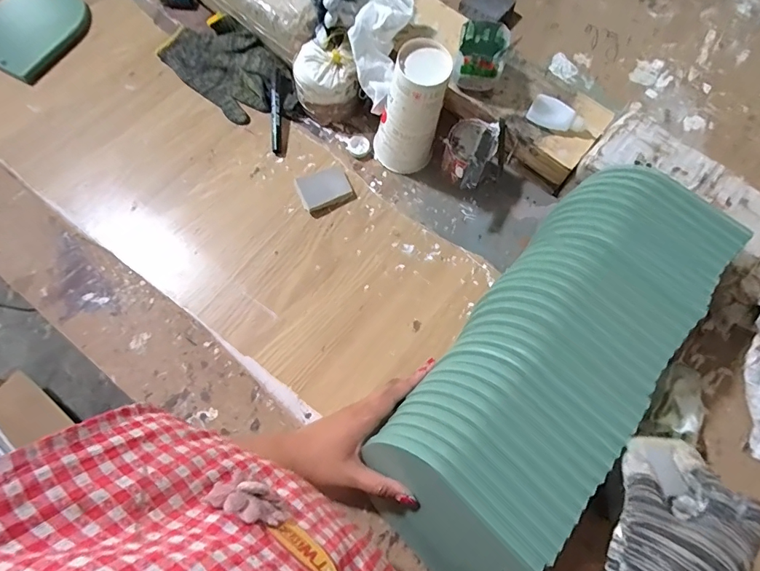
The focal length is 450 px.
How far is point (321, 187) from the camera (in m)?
0.599
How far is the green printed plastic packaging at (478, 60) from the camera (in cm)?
56.8
